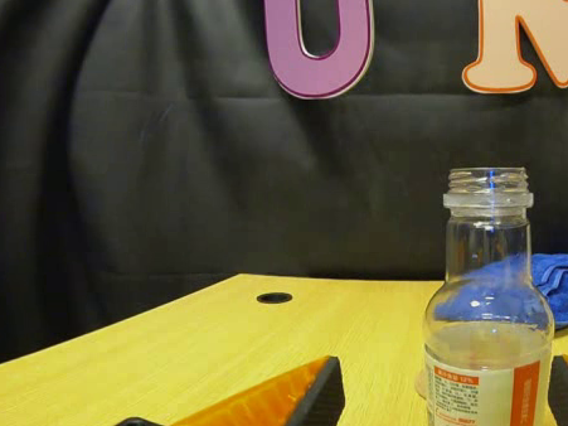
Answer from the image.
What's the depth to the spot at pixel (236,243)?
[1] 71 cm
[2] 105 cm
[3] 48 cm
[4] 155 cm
[1] 71 cm
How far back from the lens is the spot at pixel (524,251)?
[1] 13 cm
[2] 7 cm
[1] 13 cm
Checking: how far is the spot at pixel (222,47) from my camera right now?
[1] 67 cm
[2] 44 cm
[1] 67 cm
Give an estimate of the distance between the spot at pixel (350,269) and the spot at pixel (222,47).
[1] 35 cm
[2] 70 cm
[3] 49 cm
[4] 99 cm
[3] 49 cm
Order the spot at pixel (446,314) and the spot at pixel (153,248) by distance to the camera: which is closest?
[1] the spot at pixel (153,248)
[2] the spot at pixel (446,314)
[2] the spot at pixel (446,314)
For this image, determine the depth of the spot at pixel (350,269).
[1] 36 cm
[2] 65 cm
[2] 65 cm
